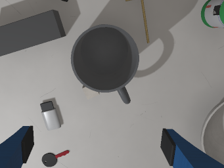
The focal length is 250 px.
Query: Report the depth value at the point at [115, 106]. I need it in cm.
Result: ~43.7 cm.
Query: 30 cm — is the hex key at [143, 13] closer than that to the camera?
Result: No.
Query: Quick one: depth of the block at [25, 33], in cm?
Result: ~35.8 cm.
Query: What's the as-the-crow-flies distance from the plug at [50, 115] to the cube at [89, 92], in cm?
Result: ~8.2 cm.
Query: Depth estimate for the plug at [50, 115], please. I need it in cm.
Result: ~42.3 cm.
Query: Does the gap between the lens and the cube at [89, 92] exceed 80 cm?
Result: No.
